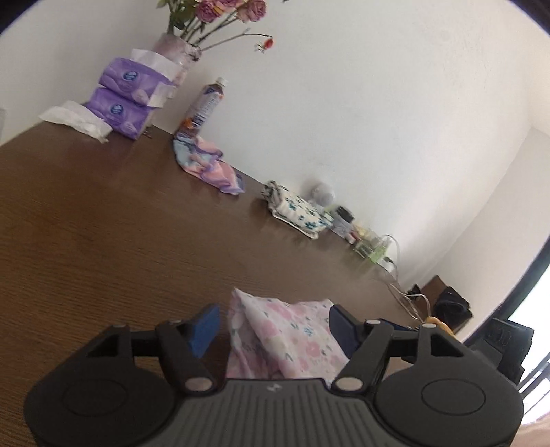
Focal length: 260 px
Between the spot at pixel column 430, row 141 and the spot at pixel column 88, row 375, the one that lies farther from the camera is the spot at pixel column 430, row 141.
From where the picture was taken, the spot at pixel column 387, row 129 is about 75.0 centimeters away.
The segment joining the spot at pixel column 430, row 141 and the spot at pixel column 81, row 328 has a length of 111.1 centimeters.
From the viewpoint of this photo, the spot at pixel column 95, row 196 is 16.6 centimeters away.
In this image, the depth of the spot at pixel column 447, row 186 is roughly 95.5 centimeters.
